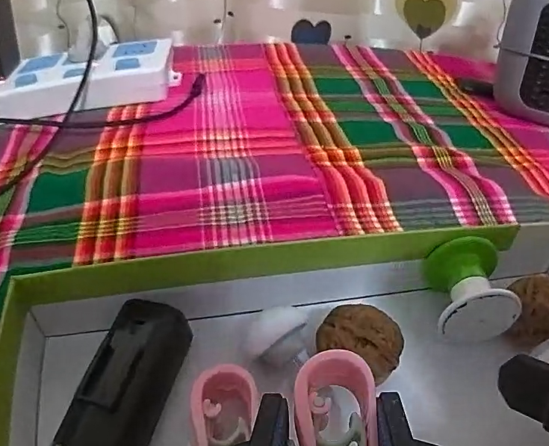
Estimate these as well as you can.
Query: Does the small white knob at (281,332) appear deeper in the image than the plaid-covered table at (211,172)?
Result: nope
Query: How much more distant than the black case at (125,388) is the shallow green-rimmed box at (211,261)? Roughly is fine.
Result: 29 mm
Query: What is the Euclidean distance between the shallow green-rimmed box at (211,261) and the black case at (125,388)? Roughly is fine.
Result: 52 mm
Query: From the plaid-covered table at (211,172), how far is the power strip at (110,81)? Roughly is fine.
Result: 126 mm
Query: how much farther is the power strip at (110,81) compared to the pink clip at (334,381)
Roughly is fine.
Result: 193 mm
